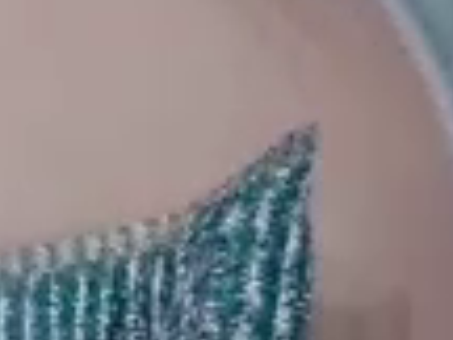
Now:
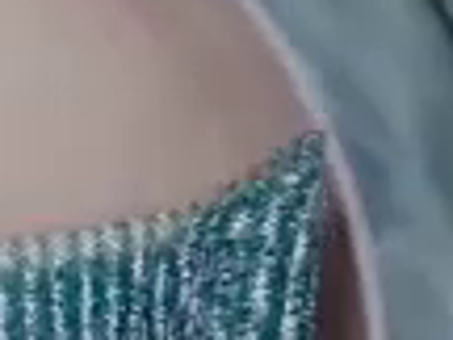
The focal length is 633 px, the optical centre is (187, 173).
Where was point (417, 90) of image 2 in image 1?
out of view
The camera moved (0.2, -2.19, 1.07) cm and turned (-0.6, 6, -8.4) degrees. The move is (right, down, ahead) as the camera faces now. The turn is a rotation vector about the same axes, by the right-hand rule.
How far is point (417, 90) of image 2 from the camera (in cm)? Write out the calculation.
Same point in image 1: out of view, so can't triangulate
Estimated depth ~ 15.1 cm
